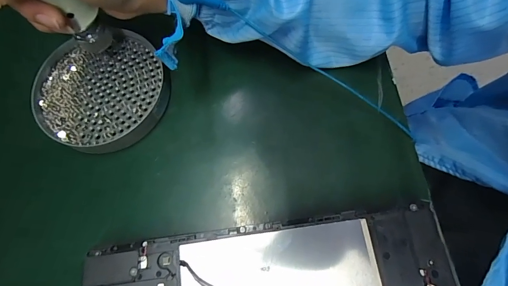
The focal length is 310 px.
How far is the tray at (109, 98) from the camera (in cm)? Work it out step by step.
Edge pixels: (31, 90), (170, 90)
Real size ≈ 12.7 cm
Apparent size = 170 - 31 = 139 px
Distance from the camera = focal length * real size / apparent size = 310 * 12.7 / 139 = 28.3 cm
